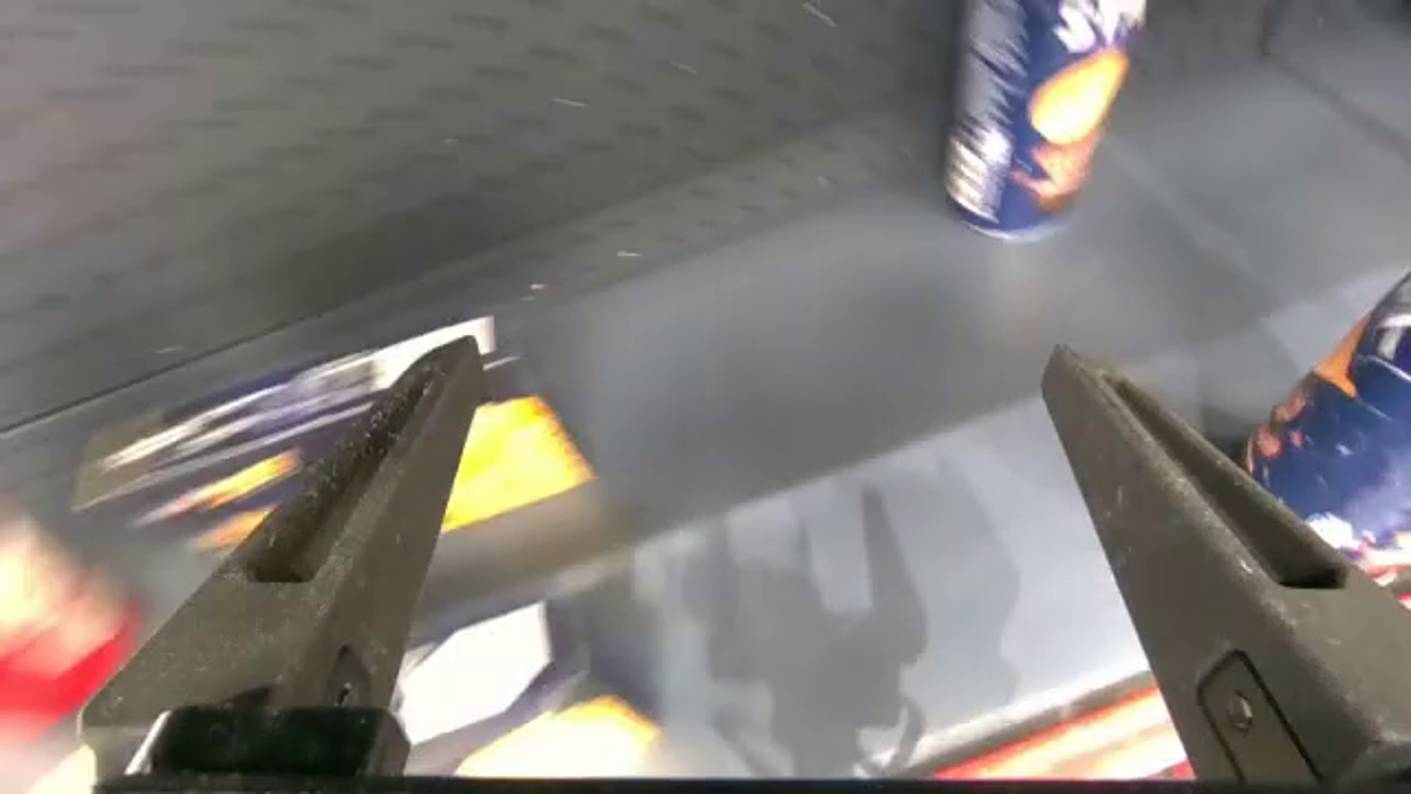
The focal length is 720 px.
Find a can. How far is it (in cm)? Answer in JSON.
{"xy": [1046, 54], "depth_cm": 31.3}
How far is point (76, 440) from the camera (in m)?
0.410
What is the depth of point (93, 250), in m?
0.346
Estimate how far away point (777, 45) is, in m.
0.355
